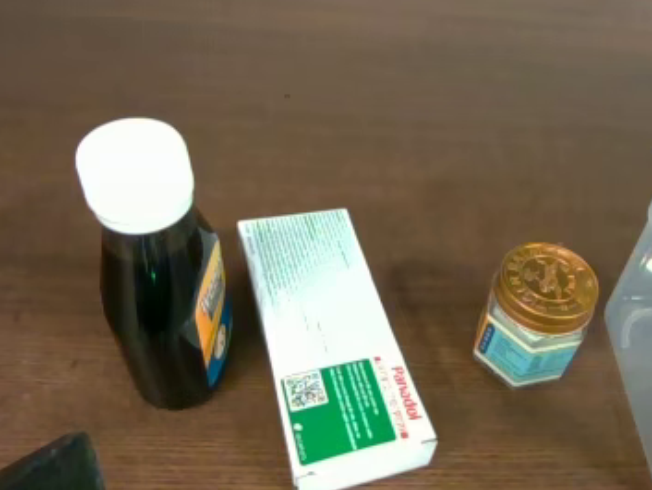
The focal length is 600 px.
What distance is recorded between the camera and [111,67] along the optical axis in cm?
41.4

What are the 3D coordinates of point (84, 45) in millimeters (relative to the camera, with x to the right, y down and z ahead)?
(-164, -137, 432)

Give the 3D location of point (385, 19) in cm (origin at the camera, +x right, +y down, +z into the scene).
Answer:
(4.8, -18.0, 47.7)

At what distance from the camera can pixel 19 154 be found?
34.9 cm

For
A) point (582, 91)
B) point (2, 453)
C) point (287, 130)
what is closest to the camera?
point (2, 453)

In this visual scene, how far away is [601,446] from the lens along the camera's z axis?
9.04 inches

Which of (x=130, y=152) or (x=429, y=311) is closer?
(x=130, y=152)

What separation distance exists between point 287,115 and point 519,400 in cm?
22.7

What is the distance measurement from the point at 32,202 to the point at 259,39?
0.669 feet

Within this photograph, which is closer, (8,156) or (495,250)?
(495,250)

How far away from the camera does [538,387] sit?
9.78 inches

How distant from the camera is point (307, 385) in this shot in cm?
21.8

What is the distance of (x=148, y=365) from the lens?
0.720 ft

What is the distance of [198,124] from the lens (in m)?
0.372

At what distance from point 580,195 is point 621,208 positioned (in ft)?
0.079

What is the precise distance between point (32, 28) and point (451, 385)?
0.385 m

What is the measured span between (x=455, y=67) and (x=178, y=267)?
0.303 m

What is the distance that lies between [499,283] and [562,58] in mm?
294

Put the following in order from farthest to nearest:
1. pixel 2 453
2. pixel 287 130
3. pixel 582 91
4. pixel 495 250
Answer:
pixel 582 91
pixel 287 130
pixel 495 250
pixel 2 453

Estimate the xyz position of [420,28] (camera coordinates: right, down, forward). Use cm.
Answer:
(7.5, -17.0, 46.7)

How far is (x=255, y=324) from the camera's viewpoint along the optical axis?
0.887 ft

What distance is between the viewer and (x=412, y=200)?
32.9 centimetres

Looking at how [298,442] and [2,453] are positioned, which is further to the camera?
[2,453]
